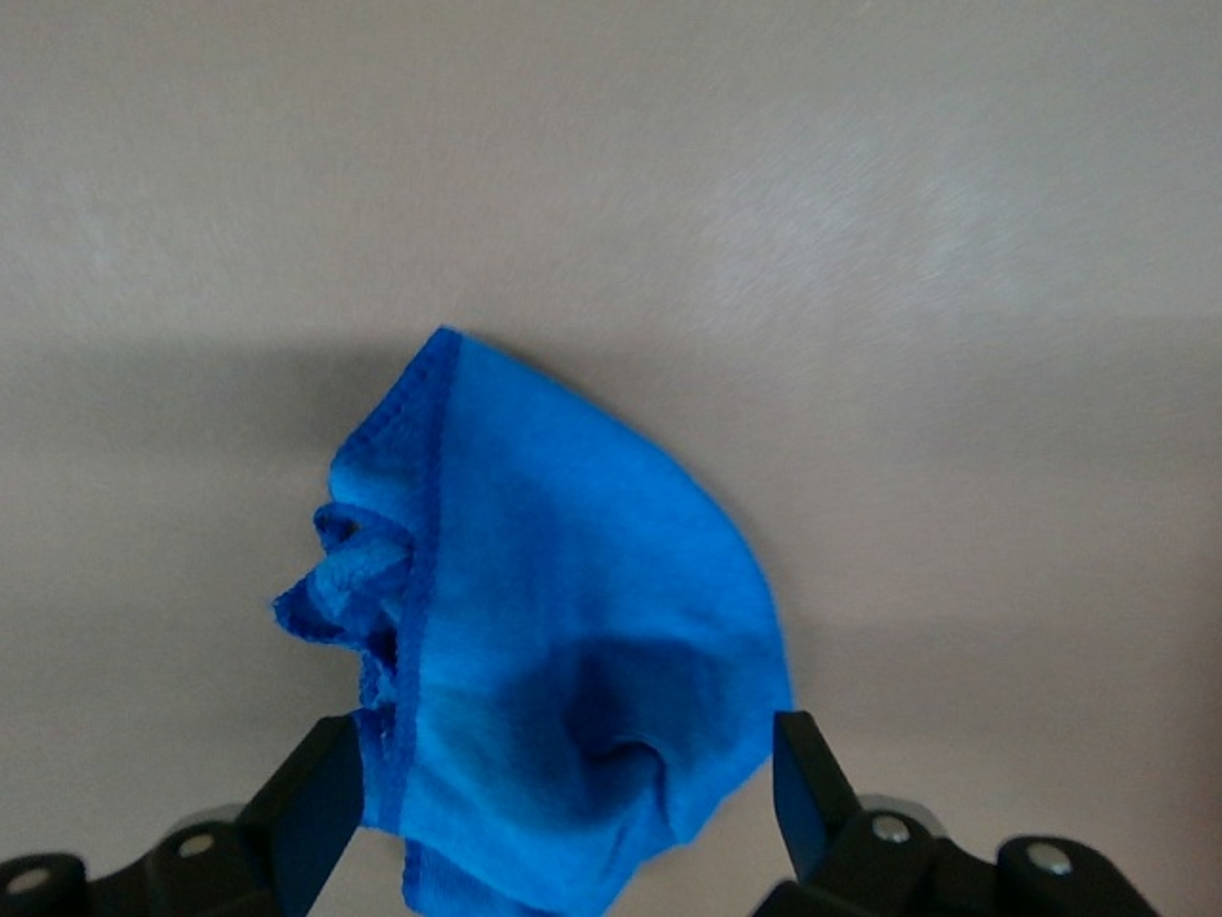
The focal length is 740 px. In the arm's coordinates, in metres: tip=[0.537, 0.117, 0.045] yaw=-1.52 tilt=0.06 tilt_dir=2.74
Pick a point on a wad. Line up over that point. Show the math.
Wad: at (554, 709)
Spot straight below the gripper: (573, 684)
Gap right in the picture ≈ -0.004 m
Gap up in the picture ≈ -0.005 m
Picture right, in the arm's axes = (cos(yaw), sin(yaw)) = (cos(-1.52), sin(-1.52)) = (0.051, -0.999)
Picture up, in the arm's axes = (-sin(yaw), cos(yaw)) = (0.999, 0.051)
Move = gap right * picture right + gap up * picture up = -0.004 * (0.051, -0.999) + (-0.005) * (0.999, 0.051) = (-0.005, 0.004) m
New position = tip + move = (0.537, 0.117) + (-0.005, 0.004) = (0.532, 0.121) m
Length of the move = sqrt((-0.005)^2 + 0.004^2) = 0.006 m
Lined up before moving (within 0.02 m)? 0.006 < 0.02, so yes
